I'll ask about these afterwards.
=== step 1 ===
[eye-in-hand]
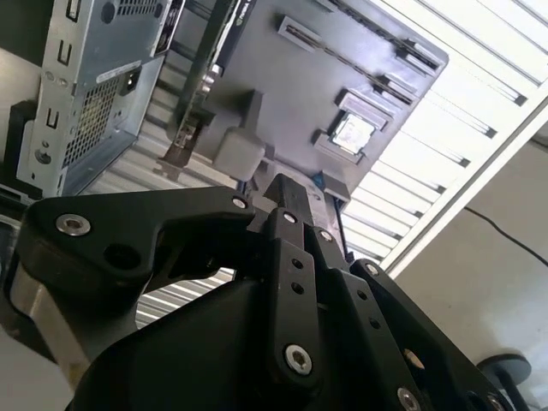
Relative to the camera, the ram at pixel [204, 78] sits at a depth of 26.4 cm.
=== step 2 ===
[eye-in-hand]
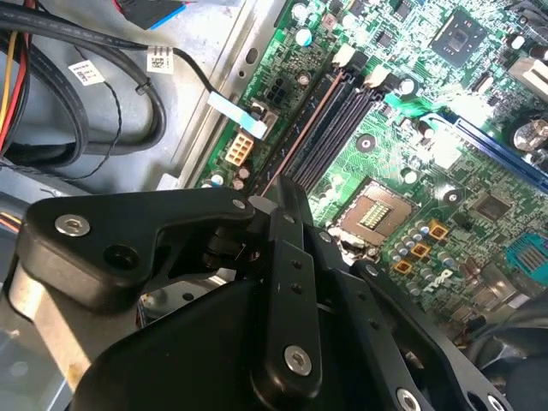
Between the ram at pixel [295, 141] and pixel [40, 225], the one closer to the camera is pixel [40, 225].
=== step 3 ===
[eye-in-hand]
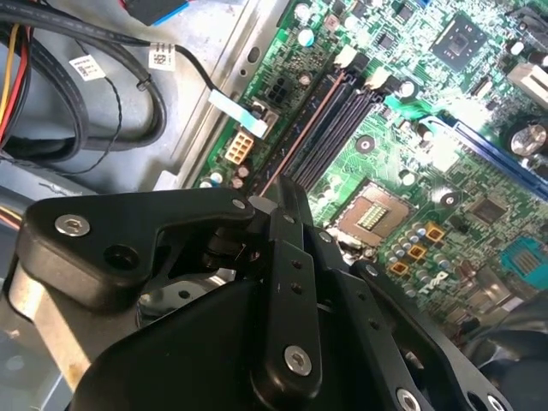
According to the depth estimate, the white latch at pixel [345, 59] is 17.1 cm from the camera.
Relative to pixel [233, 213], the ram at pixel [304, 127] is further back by 6.6 cm.
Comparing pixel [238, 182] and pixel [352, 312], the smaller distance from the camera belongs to pixel [352, 312].
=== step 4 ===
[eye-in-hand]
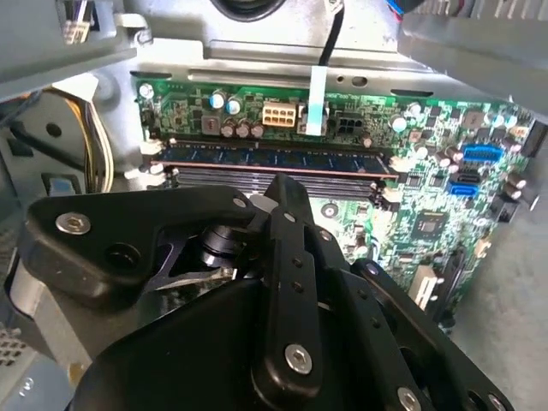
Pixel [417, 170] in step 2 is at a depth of 22.0 cm.
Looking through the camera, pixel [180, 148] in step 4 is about 19.9 cm away.
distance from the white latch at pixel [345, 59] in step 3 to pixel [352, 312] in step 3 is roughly 13.5 cm
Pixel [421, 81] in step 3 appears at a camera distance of 19.3 cm.
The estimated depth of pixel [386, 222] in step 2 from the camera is 23.7 cm.
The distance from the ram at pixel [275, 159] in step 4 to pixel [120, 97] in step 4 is 10.9 cm.
